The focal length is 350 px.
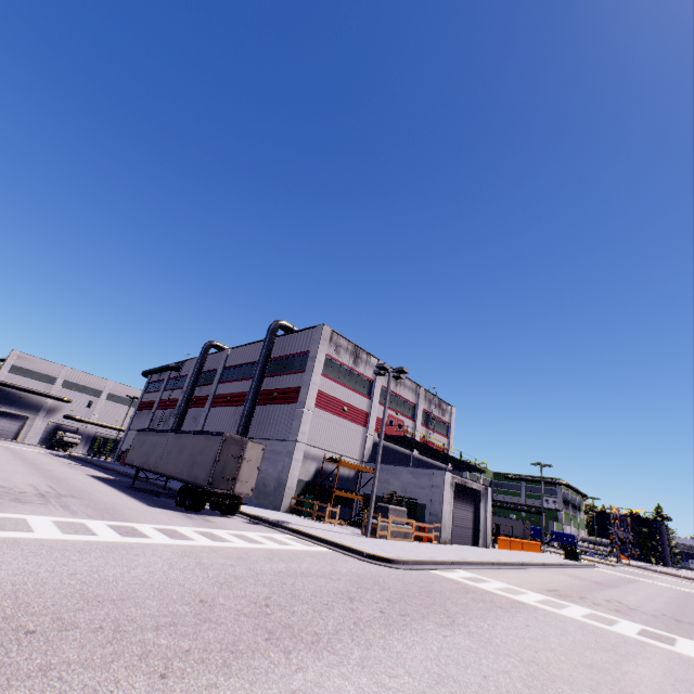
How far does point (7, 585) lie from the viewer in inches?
208

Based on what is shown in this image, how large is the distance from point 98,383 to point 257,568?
8031cm

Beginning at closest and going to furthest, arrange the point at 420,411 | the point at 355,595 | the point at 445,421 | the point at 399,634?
the point at 399,634 < the point at 355,595 < the point at 420,411 < the point at 445,421

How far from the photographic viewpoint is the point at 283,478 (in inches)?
995

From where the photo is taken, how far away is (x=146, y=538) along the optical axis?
10008 mm

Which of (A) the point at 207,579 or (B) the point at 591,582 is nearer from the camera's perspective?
(A) the point at 207,579

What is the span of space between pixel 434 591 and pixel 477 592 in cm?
225

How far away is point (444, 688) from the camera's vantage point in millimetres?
4805

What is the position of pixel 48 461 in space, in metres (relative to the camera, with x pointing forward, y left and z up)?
(32.12, 27.66, -10.59)

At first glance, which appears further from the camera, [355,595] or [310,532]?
[310,532]

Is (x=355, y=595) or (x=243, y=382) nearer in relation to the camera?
(x=355, y=595)

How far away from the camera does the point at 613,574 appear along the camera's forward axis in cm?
3275

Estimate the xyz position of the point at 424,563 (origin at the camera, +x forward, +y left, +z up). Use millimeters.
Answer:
(14836, -3315, -9249)

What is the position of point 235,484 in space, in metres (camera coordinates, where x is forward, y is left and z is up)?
(17.56, 5.63, -6.94)

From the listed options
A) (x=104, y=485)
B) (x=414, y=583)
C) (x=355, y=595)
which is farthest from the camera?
(x=104, y=485)

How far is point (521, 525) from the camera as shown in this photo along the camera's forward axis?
191 ft

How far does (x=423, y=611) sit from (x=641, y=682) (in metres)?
4.10

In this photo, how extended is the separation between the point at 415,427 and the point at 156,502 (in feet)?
87.4

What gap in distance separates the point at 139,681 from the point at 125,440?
58.4 m

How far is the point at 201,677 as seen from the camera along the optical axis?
12.9 feet

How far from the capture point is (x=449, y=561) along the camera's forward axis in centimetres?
1633

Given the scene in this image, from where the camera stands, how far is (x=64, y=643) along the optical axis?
406 cm

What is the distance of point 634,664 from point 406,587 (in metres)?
5.33
